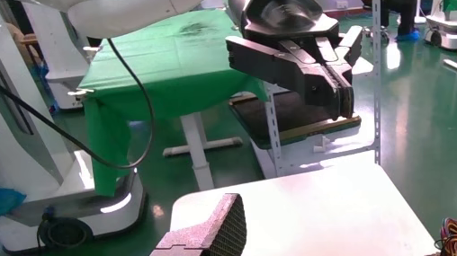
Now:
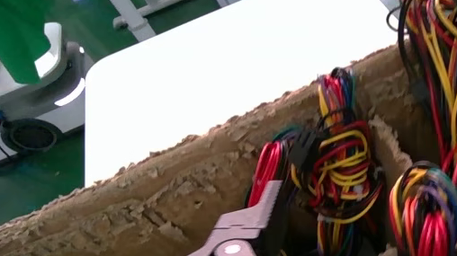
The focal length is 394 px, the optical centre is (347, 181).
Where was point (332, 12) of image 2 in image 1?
[367, 197]
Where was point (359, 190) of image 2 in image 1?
out of view
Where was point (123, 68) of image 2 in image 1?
[204, 205]
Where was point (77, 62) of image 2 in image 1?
[130, 179]
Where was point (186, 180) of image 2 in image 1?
out of view
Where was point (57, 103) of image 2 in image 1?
[101, 210]
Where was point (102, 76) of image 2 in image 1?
[186, 208]
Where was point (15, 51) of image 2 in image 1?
[108, 171]
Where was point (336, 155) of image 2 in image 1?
out of view
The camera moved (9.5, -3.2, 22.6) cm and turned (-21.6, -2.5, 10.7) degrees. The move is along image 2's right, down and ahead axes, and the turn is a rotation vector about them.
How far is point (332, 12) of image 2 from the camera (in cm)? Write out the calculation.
In image 1: (367, 197)
Lens distortion: small
Without the rotation = (367, 197) rotated by (21.6, 2.5, -10.7) degrees = (374, 38)
Shift in x = 374 - 332 = 42 px
Pixels from centre = 374 - 347 = 27 px
Depth = (focal length × move right - pixels from centre × move ahead) / shift = (394 × 9.5 - 27 × 22.6) / 42 = (3743 - 610.2) / 42 = 3132.8 / 42 = 74.6 cm
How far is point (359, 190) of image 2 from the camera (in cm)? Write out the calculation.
In image 1: out of view, so can't triangulate
Depth by eye ≈ 21.7 cm
